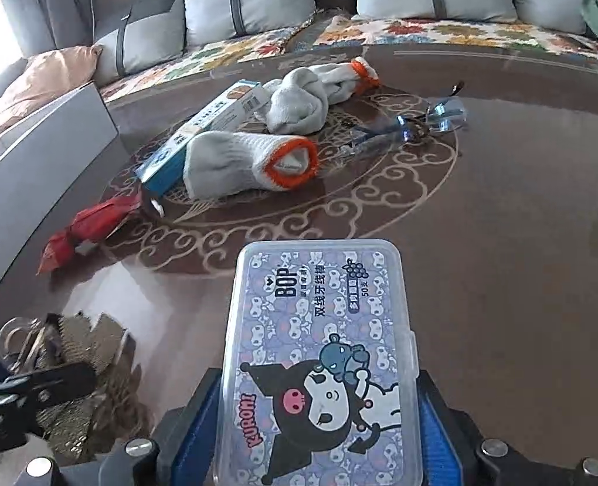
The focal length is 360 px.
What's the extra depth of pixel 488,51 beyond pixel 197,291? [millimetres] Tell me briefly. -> by 247 millimeters
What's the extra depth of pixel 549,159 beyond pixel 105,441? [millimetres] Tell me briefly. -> by 88 millimeters
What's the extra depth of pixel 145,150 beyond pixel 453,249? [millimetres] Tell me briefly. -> by 220 millimeters
